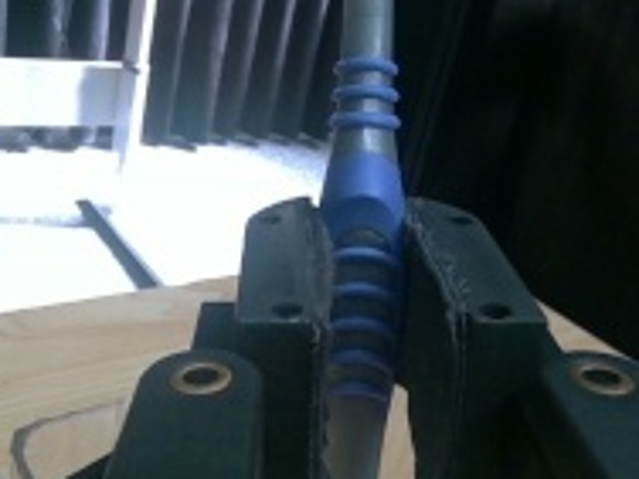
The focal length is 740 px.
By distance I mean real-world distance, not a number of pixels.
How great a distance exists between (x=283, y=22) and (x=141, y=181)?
800 millimetres

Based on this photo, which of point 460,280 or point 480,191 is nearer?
point 460,280

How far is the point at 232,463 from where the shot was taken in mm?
61

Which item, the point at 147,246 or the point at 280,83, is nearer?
the point at 147,246

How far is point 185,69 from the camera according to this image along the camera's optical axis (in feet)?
7.572

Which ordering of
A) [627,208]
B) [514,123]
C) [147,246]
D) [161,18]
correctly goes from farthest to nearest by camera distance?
1. [161,18]
2. [147,246]
3. [514,123]
4. [627,208]

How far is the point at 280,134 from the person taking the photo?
8.812 ft

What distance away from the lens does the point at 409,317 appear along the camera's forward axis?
0.096 metres

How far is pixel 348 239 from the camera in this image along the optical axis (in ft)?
0.327

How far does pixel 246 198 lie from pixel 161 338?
175.5cm

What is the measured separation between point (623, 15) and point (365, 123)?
4.583 ft

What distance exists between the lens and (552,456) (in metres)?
0.070

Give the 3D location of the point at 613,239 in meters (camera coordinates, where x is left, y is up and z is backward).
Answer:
(-0.540, 0.000, -1.381)

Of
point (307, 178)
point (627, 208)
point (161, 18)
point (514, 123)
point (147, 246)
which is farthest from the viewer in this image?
point (307, 178)

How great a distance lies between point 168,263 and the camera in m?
1.690

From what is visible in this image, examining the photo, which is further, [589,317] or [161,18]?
[161,18]

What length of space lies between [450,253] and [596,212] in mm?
1404

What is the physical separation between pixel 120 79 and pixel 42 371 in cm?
145.4

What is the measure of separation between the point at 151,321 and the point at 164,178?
1.768 meters

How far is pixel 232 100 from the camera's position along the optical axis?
2.499 m

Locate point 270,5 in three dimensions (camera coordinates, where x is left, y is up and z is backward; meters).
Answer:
(0.165, 0.775, -2.438)

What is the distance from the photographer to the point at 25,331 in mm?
379

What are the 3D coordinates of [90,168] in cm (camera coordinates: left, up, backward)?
(65.0, 20.1, -206.1)
